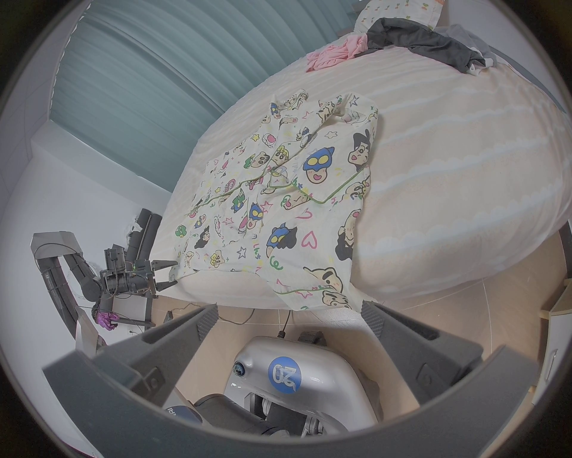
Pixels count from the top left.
Q1. What's farther from the viewpoint: the point at column 154, row 162 or the point at column 318, row 179?
A1. the point at column 154, row 162

Q2. What's farther from the viewpoint: the point at column 423, row 281 or the point at column 193, row 294?
A2. the point at column 193, row 294

Q3. What's farther from the viewpoint: the point at column 375, row 234 or the point at column 340, row 314?
A3. the point at column 340, row 314

Q4. Depth reading at the point at column 267, row 320?
A4. 65.9 centimeters

Q5. What's the distance between the point at column 423, row 281 and the point at column 154, row 162?
A5. 262.6 centimeters

Q6. Length of the straight line joining the point at column 193, row 294 and the point at column 267, row 320?
A6. 40.4 centimeters

